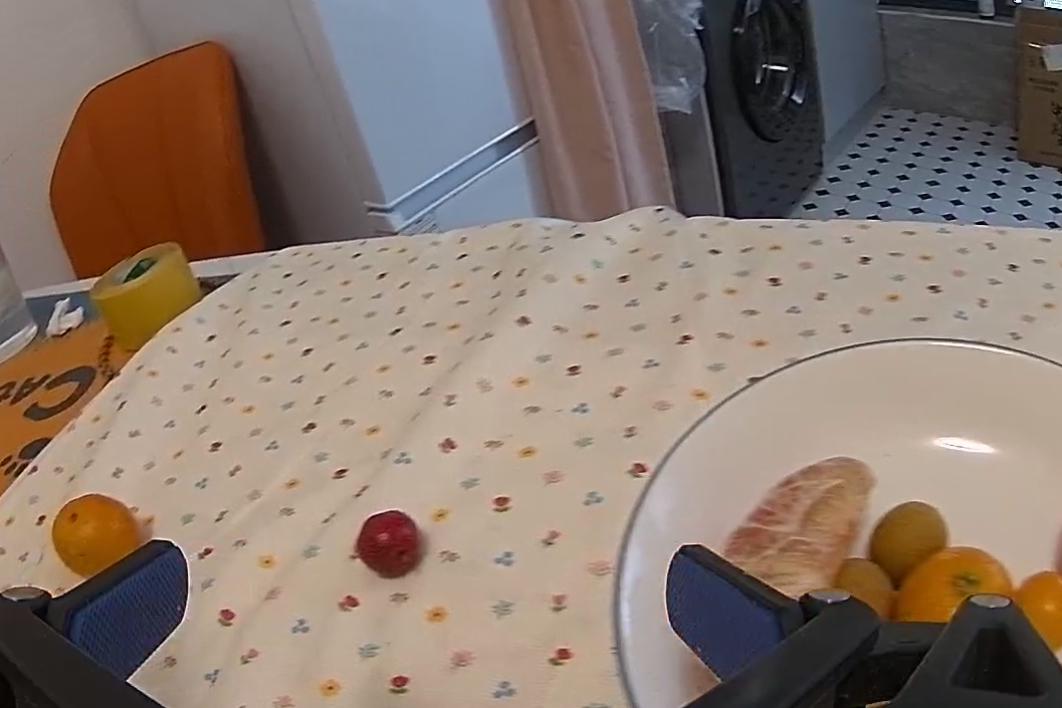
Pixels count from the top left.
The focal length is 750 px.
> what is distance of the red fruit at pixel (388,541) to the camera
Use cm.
28.0 centimetres or so.
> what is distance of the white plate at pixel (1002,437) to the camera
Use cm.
21.2 centimetres or so.
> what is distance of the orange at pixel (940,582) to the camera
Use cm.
16.6 centimetres or so.
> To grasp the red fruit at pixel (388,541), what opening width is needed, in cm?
It measures about 2.5 centimetres.
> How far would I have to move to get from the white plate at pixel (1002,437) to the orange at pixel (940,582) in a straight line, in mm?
About 87 millimetres apart.
